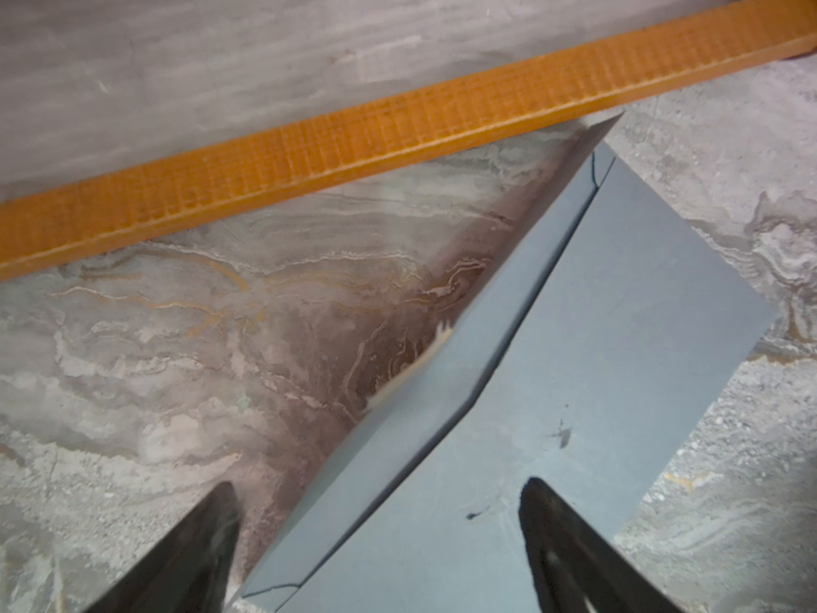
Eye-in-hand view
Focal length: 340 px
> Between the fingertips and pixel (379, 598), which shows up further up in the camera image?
the fingertips
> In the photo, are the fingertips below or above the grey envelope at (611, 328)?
below
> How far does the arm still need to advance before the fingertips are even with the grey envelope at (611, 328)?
approximately 0.06 m
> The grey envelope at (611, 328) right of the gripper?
yep
